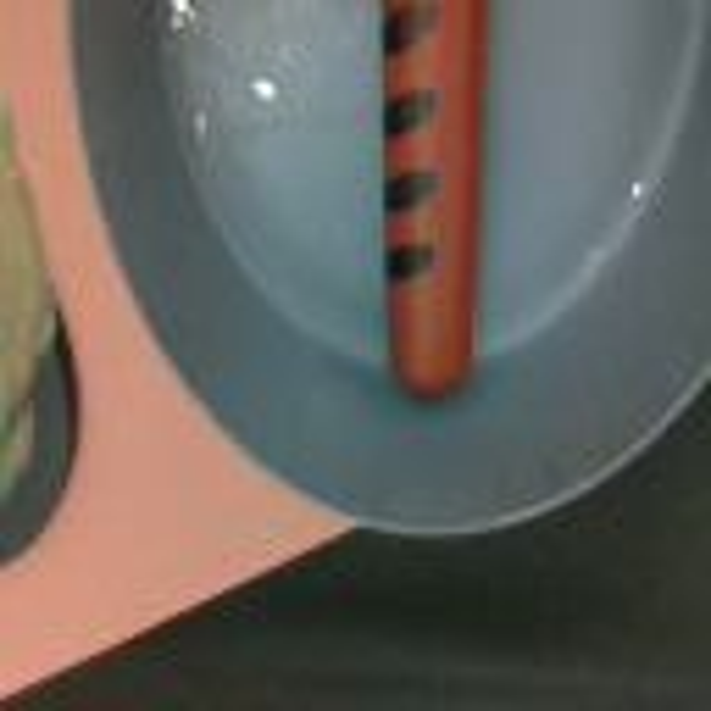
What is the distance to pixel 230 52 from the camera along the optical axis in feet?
0.52

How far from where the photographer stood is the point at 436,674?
0.24 metres

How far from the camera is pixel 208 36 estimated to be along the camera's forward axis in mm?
158

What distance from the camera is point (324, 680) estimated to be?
236 mm

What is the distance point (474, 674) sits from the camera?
24.0 centimetres

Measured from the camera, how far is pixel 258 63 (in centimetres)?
16.1

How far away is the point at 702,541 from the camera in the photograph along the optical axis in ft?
0.75

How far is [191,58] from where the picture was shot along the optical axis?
0.16m

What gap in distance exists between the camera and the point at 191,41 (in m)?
0.16
